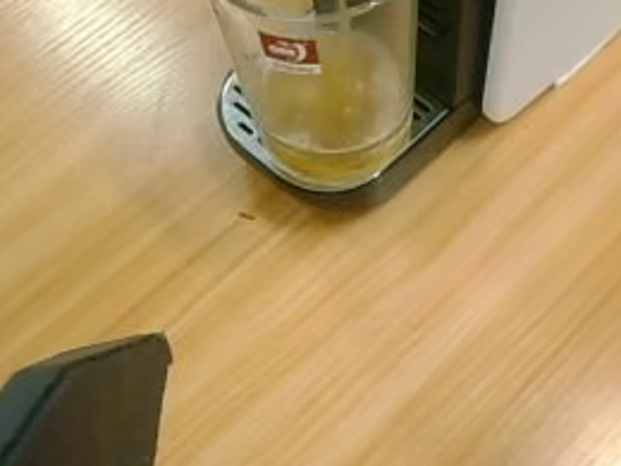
The z-distance from the camera to point (366, 390) is 28 cm.
The camera is separated from point (617, 72) by 35 cm.
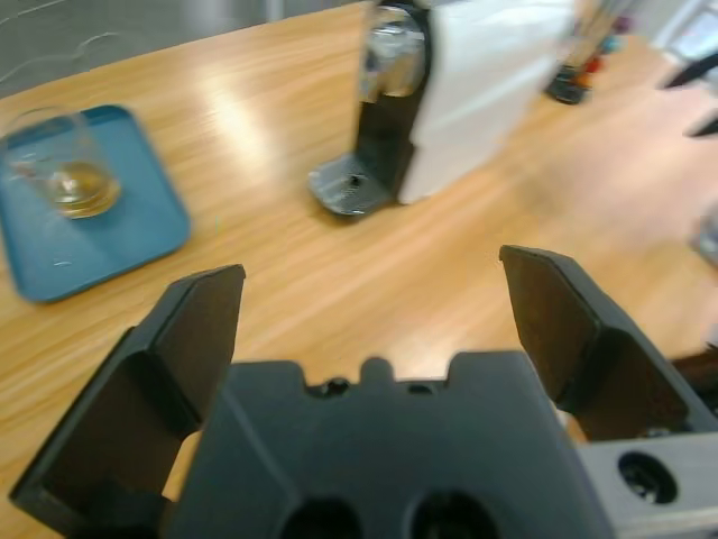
The z-distance from the camera to point (58, 281) is 33 cm.
The camera is separated from point (148, 344) by 7 cm.
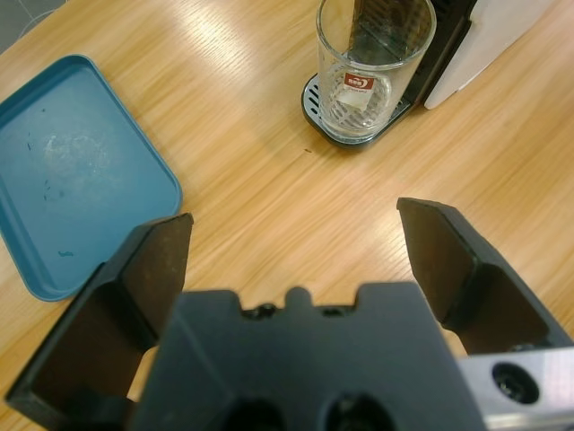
The z-distance from the camera to point (106, 37) is 31 cm.
The camera is separated from point (204, 243) by 25 cm.
